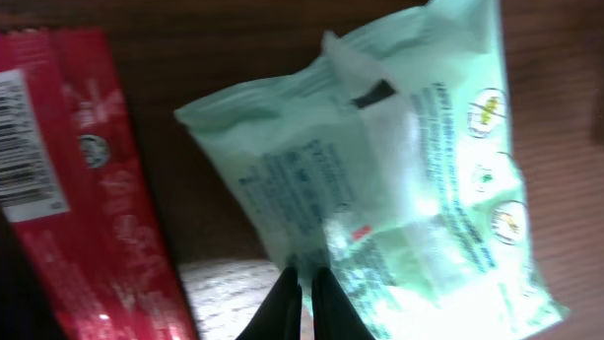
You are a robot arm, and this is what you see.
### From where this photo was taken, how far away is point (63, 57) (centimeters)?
7.3 centimeters or so.

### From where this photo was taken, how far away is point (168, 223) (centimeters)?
9.2 centimeters or so.

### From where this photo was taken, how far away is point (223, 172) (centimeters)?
8.7 centimeters or so.

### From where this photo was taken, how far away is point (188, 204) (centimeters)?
9.2 centimeters or so.

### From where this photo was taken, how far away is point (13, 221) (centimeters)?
7.3 centimeters or so.

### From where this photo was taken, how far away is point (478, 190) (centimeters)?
9.6 centimeters or so.

